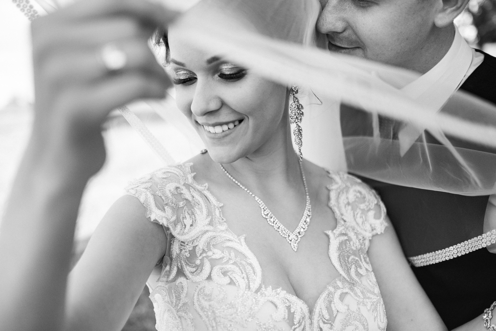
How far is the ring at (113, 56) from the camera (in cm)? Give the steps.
Endpoints: (111, 43), (111, 70)
Real size ~ 2.0 cm
Size in the image = 70 - 43 = 27 px
Focal length ~ 480 px
Depth = focal length * real size / size in the image = 480 * 2.0 / 27 = 35.6 cm
